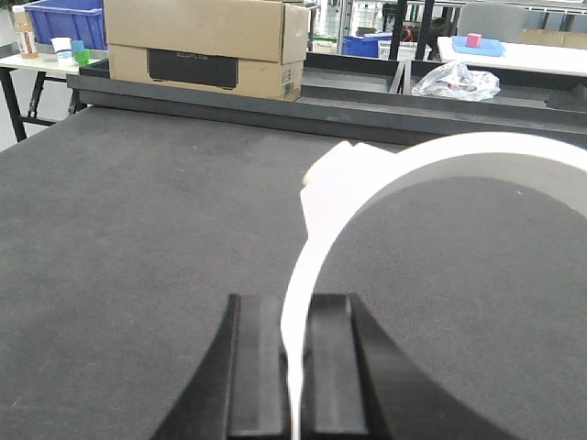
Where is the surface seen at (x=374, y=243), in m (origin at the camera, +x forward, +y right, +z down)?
(0.739, 0.132, 0.064)

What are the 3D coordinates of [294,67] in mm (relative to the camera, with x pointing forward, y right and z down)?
(1209, 5, -362)

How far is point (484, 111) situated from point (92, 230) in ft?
3.424

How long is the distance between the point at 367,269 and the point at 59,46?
1620 mm

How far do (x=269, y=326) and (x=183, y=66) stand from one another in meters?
1.155

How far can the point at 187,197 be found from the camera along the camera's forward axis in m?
0.844

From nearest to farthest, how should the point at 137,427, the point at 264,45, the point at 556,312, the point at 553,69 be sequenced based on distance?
the point at 137,427 < the point at 556,312 < the point at 264,45 < the point at 553,69

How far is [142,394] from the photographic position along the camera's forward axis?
0.479 meters

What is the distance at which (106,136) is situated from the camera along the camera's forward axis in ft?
3.534

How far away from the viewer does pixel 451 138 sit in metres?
0.146

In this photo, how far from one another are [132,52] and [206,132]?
0.969 feet

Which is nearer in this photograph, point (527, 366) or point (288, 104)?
point (527, 366)

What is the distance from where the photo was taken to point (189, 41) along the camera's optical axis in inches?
44.22

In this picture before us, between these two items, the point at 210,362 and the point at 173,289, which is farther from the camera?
the point at 173,289

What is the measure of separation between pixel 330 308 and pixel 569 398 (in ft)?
1.685

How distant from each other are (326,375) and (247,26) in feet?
3.575

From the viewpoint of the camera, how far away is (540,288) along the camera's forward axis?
0.655m

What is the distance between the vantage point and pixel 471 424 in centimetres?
7.1

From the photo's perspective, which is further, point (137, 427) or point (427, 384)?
point (137, 427)

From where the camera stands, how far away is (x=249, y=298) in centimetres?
10.8

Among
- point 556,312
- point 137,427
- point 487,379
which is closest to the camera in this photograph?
point 137,427

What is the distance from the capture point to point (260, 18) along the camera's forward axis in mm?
1060

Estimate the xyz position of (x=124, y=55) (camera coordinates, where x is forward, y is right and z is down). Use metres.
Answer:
(1.180, -0.433, -0.382)
